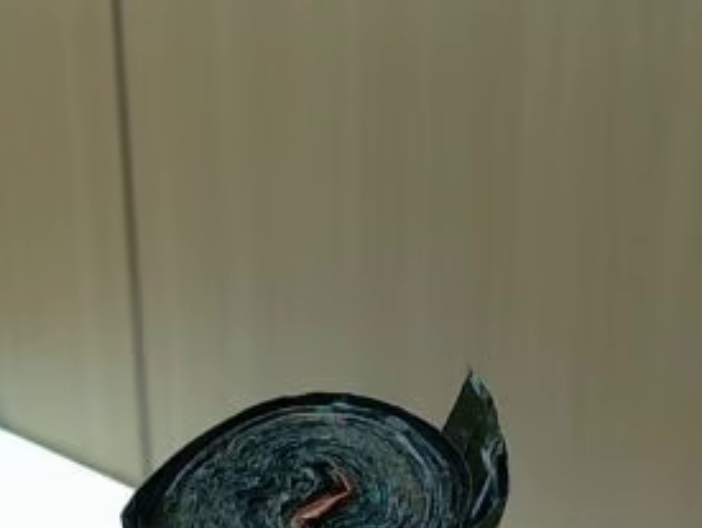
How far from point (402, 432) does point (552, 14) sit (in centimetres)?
35.1

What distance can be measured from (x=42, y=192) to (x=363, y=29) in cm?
30.2

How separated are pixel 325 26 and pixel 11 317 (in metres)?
0.38

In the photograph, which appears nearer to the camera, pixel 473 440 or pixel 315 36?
pixel 473 440

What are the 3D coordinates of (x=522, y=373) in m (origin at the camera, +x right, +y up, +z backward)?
(0.085, -0.055, -0.509)

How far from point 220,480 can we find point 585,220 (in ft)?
1.19

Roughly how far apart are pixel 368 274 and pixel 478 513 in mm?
425

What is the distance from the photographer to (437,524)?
0.12m

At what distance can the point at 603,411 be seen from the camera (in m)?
0.49

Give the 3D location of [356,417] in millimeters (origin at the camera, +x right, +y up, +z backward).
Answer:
(1, -21, -140)

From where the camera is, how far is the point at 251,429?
14.0 cm

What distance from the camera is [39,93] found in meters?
0.68

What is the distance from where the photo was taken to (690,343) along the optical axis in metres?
0.45

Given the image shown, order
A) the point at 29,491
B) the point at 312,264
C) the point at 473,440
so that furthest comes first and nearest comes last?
the point at 29,491 > the point at 312,264 > the point at 473,440

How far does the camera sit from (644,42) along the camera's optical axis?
431 millimetres

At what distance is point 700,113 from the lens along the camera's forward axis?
42.5cm

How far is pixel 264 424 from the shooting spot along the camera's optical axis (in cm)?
14.0

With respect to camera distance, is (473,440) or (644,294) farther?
(644,294)

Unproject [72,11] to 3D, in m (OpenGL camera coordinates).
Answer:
(-0.180, 0.163, -0.636)

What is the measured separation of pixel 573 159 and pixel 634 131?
3.2cm

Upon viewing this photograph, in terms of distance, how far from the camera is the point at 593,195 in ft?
1.52

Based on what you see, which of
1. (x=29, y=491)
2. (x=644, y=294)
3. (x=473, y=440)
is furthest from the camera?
(x=29, y=491)
